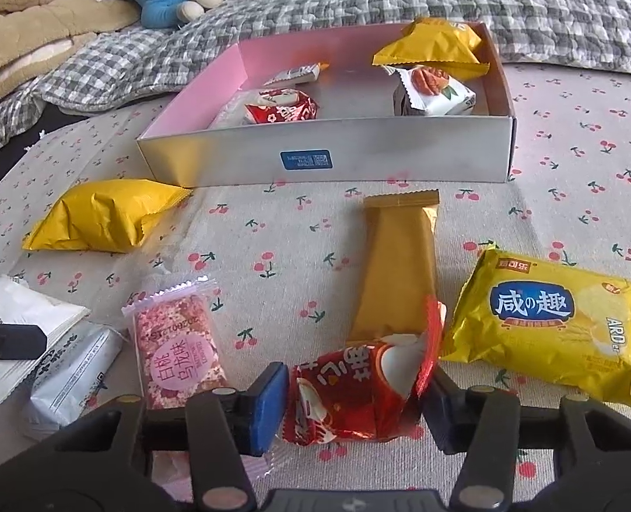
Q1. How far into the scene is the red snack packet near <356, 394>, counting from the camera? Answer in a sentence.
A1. From where the picture was taken, the red snack packet near <356, 394> is about 11.9 cm away.

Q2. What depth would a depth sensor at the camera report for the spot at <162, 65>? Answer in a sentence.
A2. The distance from the camera to the spot at <162, 65> is 47.9 cm.

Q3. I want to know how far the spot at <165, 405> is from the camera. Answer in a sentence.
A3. The estimated depth of the spot at <165, 405> from the camera is 14.9 cm.

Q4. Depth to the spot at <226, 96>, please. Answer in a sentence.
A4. The camera is separated from the spot at <226, 96> by 39.9 cm.

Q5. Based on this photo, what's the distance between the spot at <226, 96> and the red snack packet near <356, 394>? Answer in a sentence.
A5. Going straight from the spot at <226, 96> to the red snack packet near <356, 394> covers 35.5 cm.

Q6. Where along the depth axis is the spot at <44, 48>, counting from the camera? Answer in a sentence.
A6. From the viewpoint of this photo, the spot at <44, 48> is 63.7 cm away.

